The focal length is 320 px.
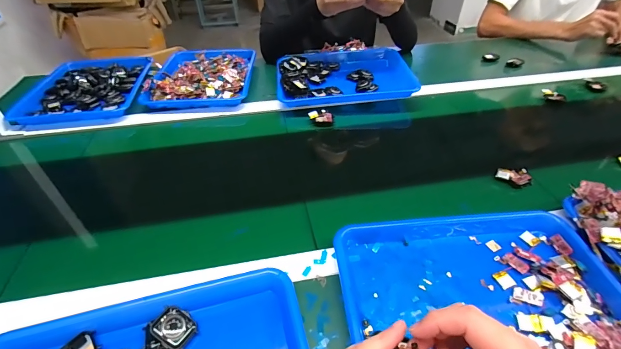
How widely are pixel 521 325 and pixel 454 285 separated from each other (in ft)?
0.256

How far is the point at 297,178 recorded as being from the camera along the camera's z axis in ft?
3.967

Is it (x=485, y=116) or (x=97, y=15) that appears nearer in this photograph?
(x=485, y=116)

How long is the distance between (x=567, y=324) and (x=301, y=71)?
27.79 inches

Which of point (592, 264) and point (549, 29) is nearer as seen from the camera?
point (592, 264)

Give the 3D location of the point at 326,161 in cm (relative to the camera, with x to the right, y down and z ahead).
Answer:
(6.2, -5.2, 121.5)

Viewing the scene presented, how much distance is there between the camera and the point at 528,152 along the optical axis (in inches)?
49.06

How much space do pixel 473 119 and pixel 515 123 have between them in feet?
0.483

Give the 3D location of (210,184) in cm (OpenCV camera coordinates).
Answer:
(-35.5, 3.5, 112.2)

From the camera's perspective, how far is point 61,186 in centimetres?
123.9

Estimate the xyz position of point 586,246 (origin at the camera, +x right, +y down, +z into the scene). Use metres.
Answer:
(0.361, 0.095, 0.414)

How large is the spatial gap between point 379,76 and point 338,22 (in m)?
0.273

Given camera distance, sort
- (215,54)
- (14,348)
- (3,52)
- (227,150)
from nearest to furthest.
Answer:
(14,348) → (215,54) → (227,150) → (3,52)

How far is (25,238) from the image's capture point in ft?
2.244

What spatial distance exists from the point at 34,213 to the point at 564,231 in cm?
100.8

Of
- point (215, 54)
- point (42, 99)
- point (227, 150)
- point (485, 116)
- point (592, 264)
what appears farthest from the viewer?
point (485, 116)

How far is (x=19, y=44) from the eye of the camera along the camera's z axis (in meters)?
1.487

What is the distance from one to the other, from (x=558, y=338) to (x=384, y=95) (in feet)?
1.768

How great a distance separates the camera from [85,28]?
1.559 m

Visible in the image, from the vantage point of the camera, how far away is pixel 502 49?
3.392ft

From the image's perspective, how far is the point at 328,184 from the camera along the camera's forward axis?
1228 millimetres

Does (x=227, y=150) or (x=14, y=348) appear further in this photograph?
(x=227, y=150)

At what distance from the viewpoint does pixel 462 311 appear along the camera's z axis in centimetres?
21.2
